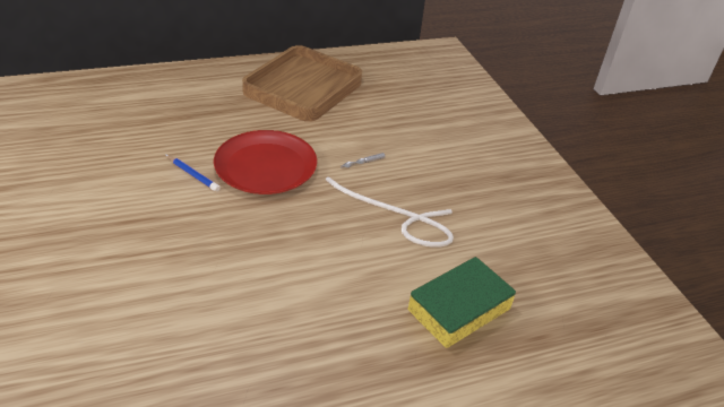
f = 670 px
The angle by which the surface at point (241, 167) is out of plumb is 90°.
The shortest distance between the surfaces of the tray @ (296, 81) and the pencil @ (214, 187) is 19.6 centimetres.
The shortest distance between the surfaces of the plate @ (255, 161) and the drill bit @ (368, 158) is 3.6 centimetres.
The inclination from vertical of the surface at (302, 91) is 90°.
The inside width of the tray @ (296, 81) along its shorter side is 13.5 centimetres.
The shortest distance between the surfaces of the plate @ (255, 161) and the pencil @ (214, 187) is 0.9 centimetres.
